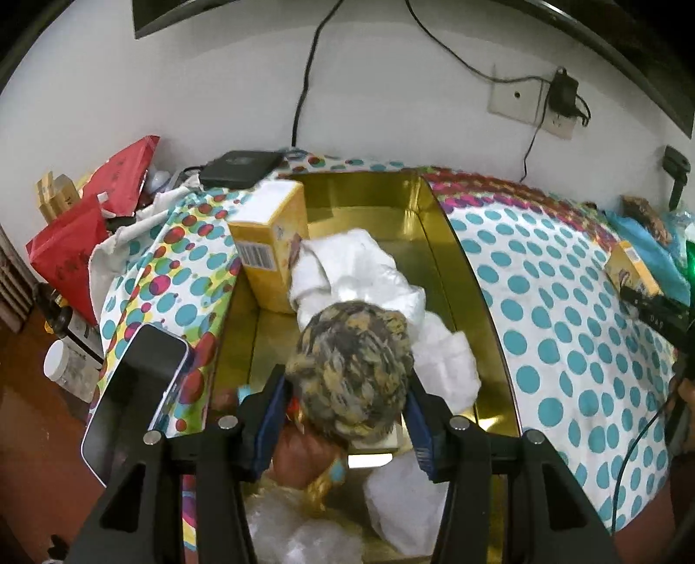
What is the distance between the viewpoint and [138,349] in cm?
18.1

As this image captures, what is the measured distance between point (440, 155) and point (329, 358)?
1.377 ft

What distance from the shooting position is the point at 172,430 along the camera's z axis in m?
0.141

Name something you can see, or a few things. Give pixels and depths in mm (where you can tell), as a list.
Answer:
- phone (139, 382): 162 mm
- gold-lined box (460, 242)
- yellow carton (269, 234): 144 mm

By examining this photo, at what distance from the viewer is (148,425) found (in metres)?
0.142

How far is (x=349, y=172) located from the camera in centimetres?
25.6

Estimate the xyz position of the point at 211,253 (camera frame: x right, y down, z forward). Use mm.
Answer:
(-145, -51, 265)

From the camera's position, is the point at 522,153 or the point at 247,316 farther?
the point at 522,153

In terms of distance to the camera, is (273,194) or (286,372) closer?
(286,372)

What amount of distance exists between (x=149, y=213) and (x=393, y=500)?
0.430 m

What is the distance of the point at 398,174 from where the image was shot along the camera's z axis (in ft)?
0.834

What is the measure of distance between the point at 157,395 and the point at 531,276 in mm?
361

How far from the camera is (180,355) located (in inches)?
6.99

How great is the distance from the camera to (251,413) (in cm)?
8.1

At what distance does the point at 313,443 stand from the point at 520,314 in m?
0.209

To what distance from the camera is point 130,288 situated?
256 millimetres

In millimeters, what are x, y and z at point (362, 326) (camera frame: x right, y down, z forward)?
(6, 9, 89)

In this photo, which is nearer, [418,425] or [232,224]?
[418,425]
